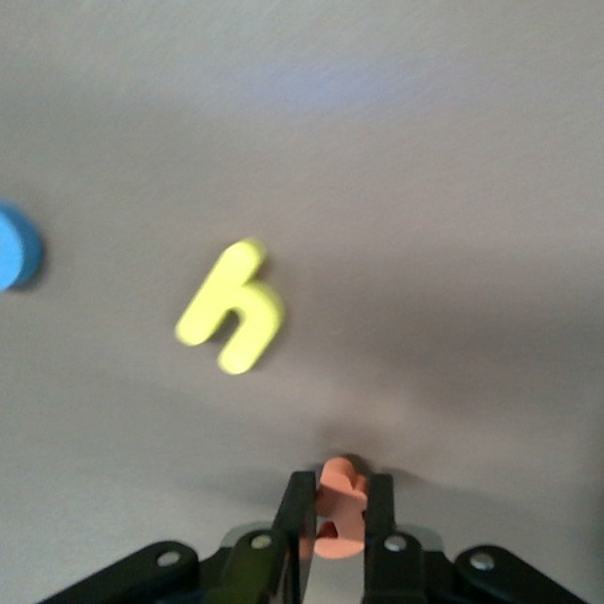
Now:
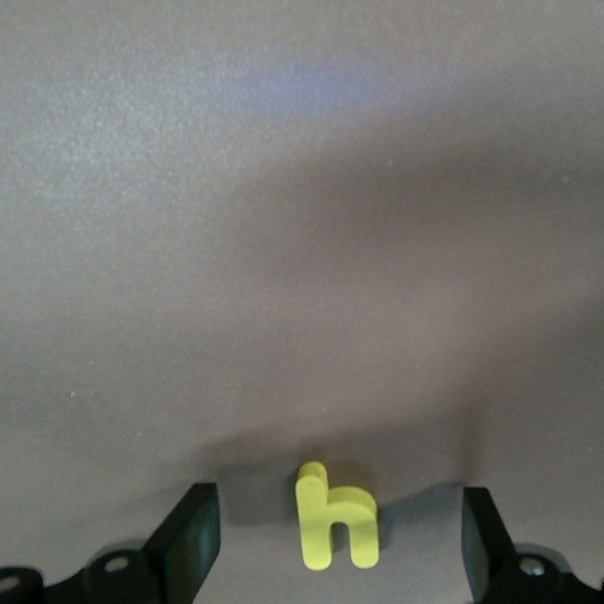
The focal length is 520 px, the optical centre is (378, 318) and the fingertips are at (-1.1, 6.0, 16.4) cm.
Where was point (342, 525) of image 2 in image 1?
[236, 319]
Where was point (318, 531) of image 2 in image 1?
[214, 303]
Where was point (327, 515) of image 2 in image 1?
[233, 296]
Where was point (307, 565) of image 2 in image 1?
[176, 330]
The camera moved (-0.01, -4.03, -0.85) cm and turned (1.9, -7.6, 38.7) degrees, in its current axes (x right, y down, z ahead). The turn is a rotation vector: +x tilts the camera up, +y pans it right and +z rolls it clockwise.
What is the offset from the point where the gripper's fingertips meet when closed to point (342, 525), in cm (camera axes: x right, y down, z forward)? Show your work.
Match in image 1: (236, 319)
Lens distortion: small
Corrected for the turn = (236, 319) rotated by (-1.9, 7.6, -38.7) degrees = (339, 399)
Parallax in y = 399 - 525 = -126 px
Pixels from centre = 399 - 318 = 81 px
Depth = (focal length · move down - pixels from centre · move ahead) / parallax = (520 · (-4.03) - 81 · (-0.85)) / (-126) = (-2095.6 - (-68.85)) / (-126) = -2026.75 / (-126) = 16.1 cm
Right of the camera = (x - centre x) · depth / focal length = (342 - 378) · 16.1 / 520 = -1.1 cm
Down from the camera = (y - centre y) · depth / focal length = (525 - 318) · 16.1 / 520 = 6.4 cm
Offset = (right, down, depth) - fingertips = (-1.1, 6.4, 16.1) - (-1.1, 6.0, 16.4) = (0.0, 0.4, -0.3) cm
Between the fingers? yes
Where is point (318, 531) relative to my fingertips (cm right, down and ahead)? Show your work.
Match in image 1: (214, 303)
Lens distortion: small
Corrected for the turn = (214, 303) rotated by (-1.9, 7.6, -38.7) degrees = (313, 400)
Parallax in y = 400 - 531 = -131 px
Pixels from centre = 400 - 318 = 82 px
Depth = (focal length · move down - pixels from centre · move ahead) / parallax = (520 · (-4.03) - 82 · (-0.85)) / (-131) = (-2095.6 - (-69.7)) / (-131) = -2025.9 / (-131) = 15.5 cm
Right of the camera = (x - centre x) · depth / focal length = (318 - 378) · 15.5 / 520 = -1.8 cm
Down from the camera = (y - centre y) · depth / focal length = (531 - 318) · 15.5 / 520 = 6.3 cm
Offset = (right, down, depth) - fingertips = (-1.8, 6.3, 15.5) - (-1.1, 6.0, 16.4) = (-0.7, 0.3, -0.9) cm
Between the fingers? yes
